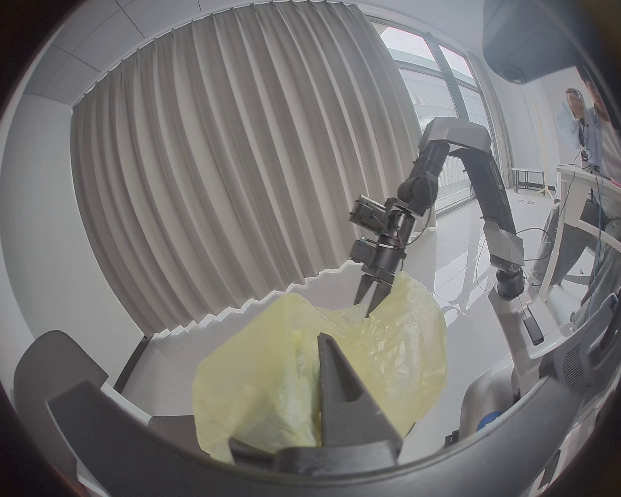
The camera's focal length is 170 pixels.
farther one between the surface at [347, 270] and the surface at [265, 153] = surface at [347, 270]
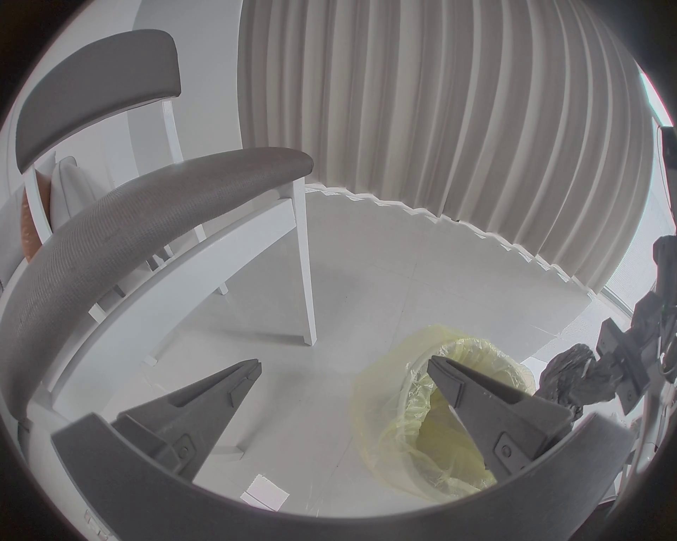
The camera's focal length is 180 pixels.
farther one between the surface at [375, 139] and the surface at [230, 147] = surface at [230, 147]
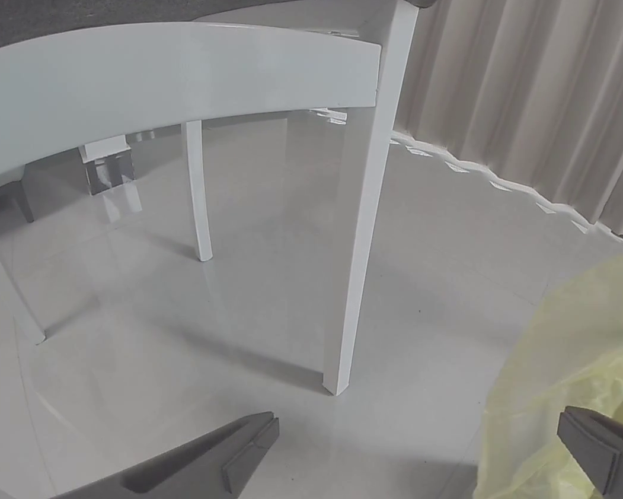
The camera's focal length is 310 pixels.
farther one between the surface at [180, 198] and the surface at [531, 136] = surface at [531, 136]
